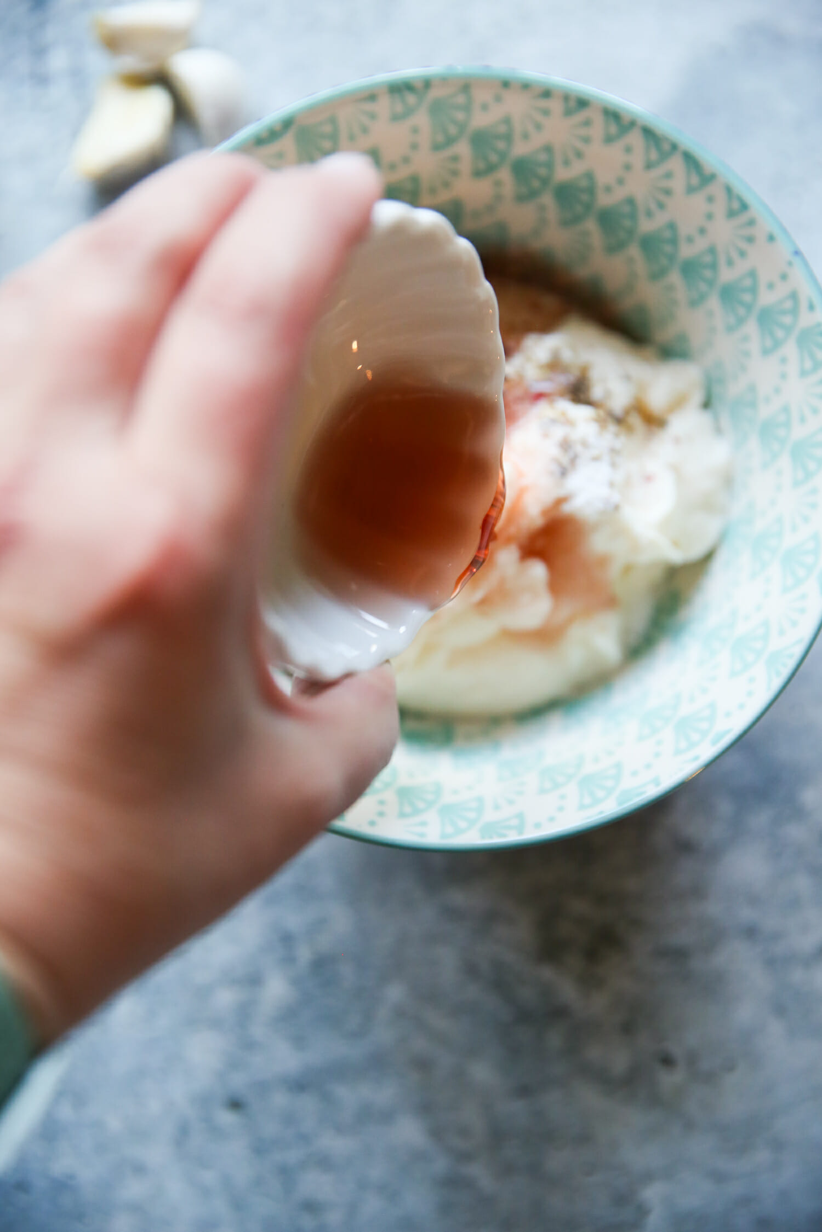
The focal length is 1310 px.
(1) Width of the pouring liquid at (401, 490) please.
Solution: 1.6 in.
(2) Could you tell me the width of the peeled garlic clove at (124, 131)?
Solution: 0.8 in.
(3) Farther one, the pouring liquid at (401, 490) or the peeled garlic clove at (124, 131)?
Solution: The peeled garlic clove.
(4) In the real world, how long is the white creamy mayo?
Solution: 3.1 in.
